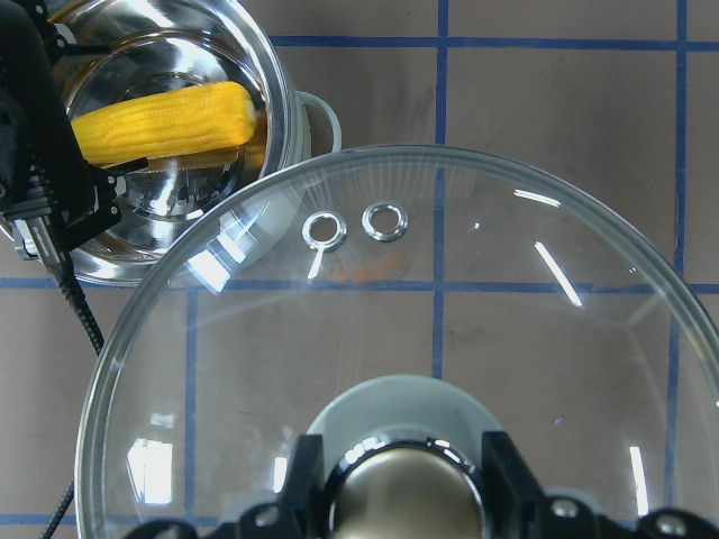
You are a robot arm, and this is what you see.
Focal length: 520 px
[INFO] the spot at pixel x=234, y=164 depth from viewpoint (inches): 18
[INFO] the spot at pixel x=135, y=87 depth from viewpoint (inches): 18
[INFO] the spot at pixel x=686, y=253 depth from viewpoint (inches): 20
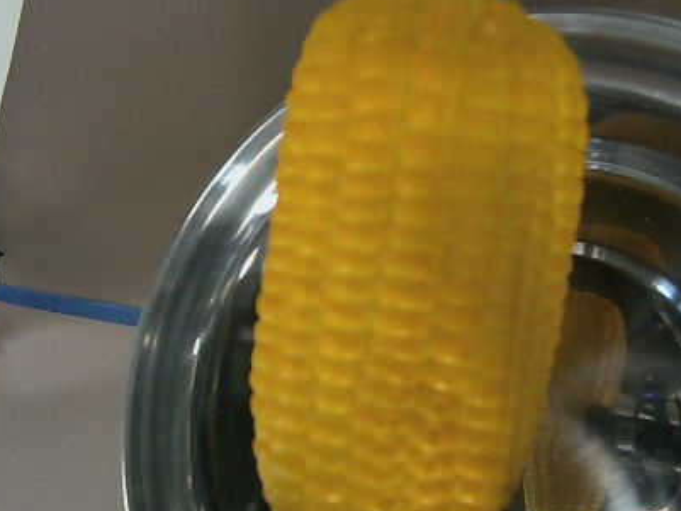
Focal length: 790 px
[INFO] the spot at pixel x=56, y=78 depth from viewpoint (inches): 18
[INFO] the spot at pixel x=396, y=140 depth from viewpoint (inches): 4
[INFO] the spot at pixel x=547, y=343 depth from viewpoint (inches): 5
